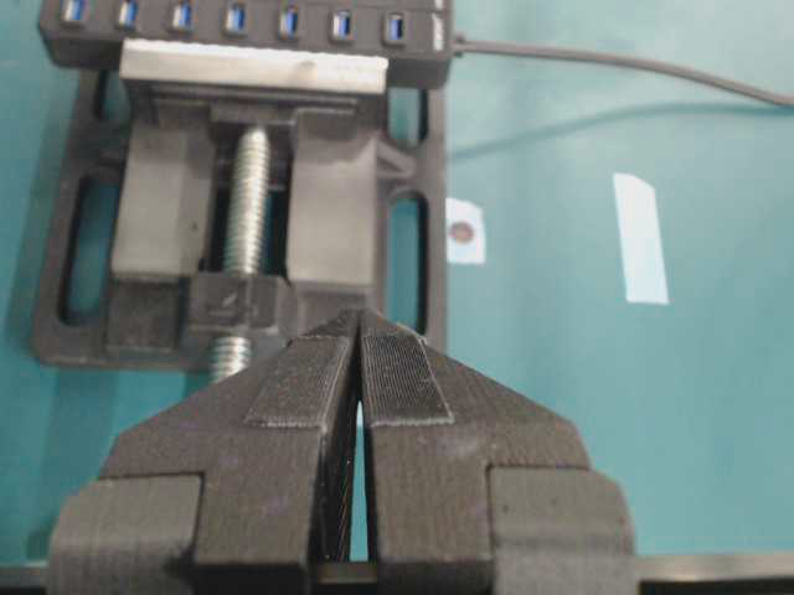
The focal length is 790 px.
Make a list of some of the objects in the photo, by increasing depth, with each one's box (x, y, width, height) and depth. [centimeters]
1. white tape strip: [120, 40, 268, 54], 28.9 cm
2. white tape strip: [614, 174, 56, 131], 34.6 cm

